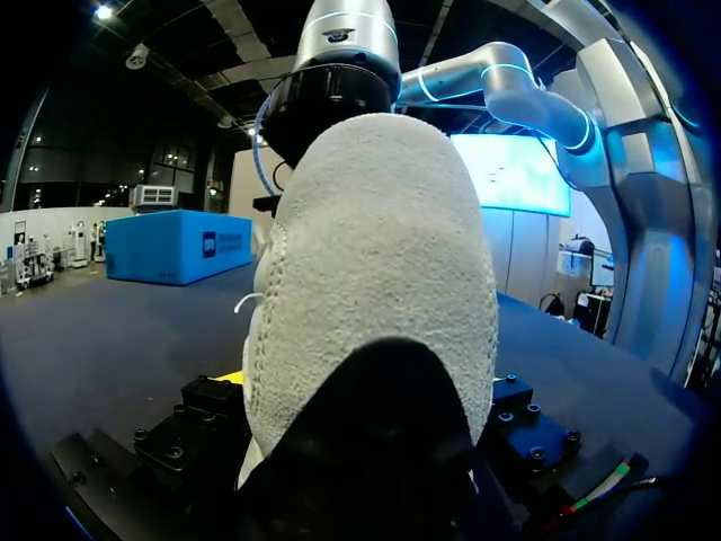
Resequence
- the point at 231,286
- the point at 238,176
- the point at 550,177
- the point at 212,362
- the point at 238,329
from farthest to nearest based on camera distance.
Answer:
1. the point at 238,176
2. the point at 550,177
3. the point at 231,286
4. the point at 238,329
5. the point at 212,362

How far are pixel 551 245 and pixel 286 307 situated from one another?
312.1 cm

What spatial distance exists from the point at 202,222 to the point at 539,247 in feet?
9.30

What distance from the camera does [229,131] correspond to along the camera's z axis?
4.93 metres

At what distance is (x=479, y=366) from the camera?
6.2 cm

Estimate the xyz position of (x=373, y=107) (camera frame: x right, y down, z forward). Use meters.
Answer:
(0.007, -0.077, 0.089)

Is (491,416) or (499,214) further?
(499,214)

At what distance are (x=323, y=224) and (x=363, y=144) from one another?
3.2cm

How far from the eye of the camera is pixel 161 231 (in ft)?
1.09

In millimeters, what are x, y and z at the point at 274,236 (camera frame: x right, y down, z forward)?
(-26, -12, 70)

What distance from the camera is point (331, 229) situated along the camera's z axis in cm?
6.5

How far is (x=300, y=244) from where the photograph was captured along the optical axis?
6.6 cm

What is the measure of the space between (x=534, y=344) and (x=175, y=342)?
36.7cm

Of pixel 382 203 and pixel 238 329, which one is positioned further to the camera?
pixel 238 329

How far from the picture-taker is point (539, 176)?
4.430ft

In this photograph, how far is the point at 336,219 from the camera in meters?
0.07

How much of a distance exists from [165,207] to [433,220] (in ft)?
11.18

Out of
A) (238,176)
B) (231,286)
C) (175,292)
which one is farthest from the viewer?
(238,176)

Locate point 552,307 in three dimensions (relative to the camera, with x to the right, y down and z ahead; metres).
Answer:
(2.064, 0.332, 1.904)

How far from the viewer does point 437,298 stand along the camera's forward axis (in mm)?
61

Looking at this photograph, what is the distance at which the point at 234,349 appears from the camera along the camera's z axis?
0.585ft

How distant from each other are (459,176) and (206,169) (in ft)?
22.59

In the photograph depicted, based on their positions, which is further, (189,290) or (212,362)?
(189,290)
